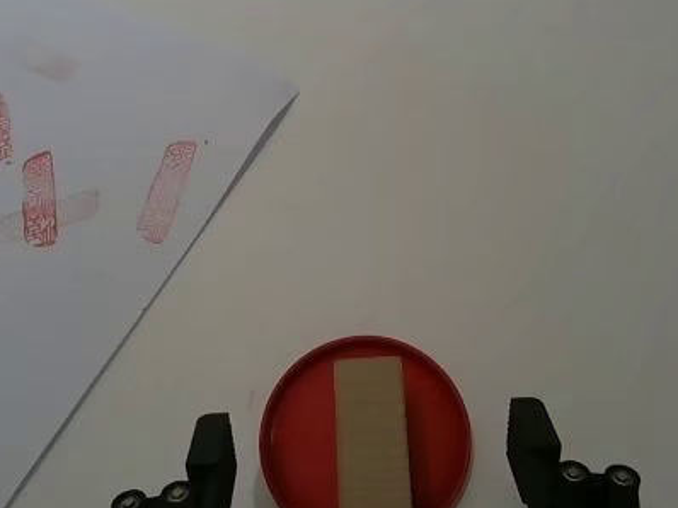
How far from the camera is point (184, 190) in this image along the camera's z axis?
0.253 metres

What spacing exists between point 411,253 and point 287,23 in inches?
4.57

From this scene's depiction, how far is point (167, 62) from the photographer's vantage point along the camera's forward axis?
0.912 feet

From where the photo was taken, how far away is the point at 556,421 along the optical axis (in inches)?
8.09

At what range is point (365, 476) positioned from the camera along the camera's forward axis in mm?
185

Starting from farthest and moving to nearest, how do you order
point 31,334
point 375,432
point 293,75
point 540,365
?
point 293,75, point 31,334, point 540,365, point 375,432

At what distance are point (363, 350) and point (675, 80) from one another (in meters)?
0.155

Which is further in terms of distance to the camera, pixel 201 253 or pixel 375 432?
pixel 201 253

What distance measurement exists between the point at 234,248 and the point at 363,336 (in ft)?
0.195

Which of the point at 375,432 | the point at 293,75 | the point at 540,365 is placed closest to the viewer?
the point at 375,432

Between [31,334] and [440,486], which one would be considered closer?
[440,486]

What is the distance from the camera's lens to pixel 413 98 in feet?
0.848

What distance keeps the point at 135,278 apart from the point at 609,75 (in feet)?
0.627

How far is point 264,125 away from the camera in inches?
10.27

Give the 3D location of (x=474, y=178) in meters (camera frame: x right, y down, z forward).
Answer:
(0.049, -0.027, 0.243)

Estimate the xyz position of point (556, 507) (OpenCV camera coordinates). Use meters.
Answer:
(0.048, 0.056, 0.148)

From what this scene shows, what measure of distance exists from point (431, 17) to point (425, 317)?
12.7 centimetres

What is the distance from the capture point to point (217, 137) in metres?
0.261

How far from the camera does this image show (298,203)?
0.809 ft

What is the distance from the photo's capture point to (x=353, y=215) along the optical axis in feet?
0.795

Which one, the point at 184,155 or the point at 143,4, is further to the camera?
the point at 143,4

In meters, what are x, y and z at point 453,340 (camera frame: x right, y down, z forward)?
(0.038, 0.028, 0.220)

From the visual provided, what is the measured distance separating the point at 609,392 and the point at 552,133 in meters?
0.095
